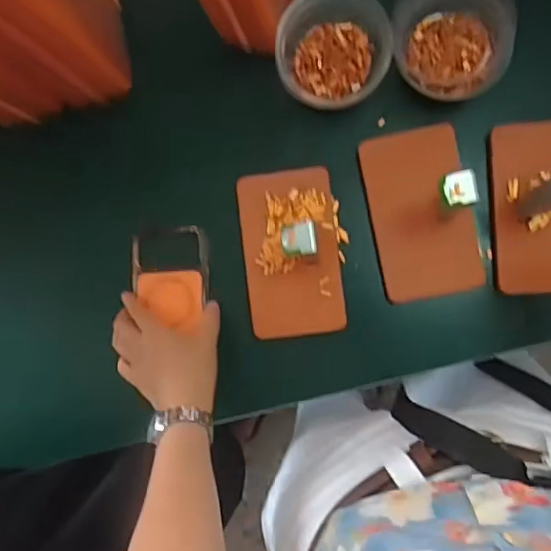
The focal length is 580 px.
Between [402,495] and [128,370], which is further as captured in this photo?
[128,370]

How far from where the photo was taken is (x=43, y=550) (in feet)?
1.579

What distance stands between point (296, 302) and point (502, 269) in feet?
0.690

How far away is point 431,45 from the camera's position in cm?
58.1

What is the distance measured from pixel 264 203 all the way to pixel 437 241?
0.182 metres

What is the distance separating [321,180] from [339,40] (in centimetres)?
14.0

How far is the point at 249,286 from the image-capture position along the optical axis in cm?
60.8

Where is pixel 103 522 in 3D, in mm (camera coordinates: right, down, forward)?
(-161, 231, 535)

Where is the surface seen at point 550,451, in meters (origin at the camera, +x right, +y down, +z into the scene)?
(0.192, 0.123, 0.405)

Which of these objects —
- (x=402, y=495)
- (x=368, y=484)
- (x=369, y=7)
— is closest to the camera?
(x=402, y=495)

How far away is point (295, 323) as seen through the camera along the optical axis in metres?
0.598

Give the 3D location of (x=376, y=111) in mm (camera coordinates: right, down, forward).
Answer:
(107, -173, 616)

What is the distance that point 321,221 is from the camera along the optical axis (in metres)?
0.602

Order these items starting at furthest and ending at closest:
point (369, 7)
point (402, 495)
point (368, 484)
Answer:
point (369, 7) > point (368, 484) > point (402, 495)

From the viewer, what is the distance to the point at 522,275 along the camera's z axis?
0.583 meters

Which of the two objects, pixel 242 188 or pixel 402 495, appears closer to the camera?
pixel 402 495

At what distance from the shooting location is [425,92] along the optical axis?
0.592m

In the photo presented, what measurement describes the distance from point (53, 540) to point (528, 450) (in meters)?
0.394

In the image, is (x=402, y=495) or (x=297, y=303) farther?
(x=297, y=303)

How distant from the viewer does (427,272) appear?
23.41 inches

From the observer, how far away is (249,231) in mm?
607

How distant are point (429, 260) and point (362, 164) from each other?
4.75 inches

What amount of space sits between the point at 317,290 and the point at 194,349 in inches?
5.65
